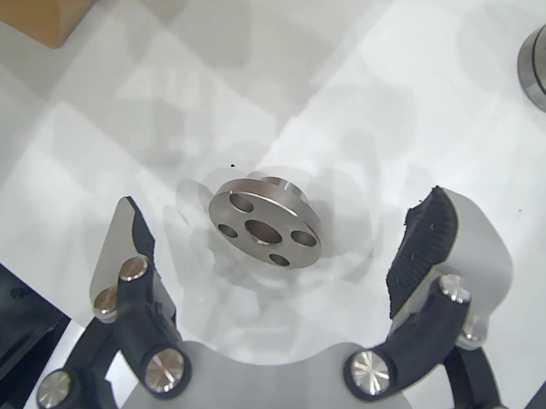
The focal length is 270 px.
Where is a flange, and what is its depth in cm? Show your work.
Position in the image: (265, 230)
Edge pixels: (218, 189), (321, 247)
Size in pixels = √((321 - 218)² + (247 - 189)²) = 118 px
Real size ≈ 5.4 cm
Distance = focal length · real size / size in pixels = 270 · 5.4 / 118 = 12.4 cm
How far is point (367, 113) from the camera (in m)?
0.152
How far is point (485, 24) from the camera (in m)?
0.148
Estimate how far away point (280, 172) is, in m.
0.155
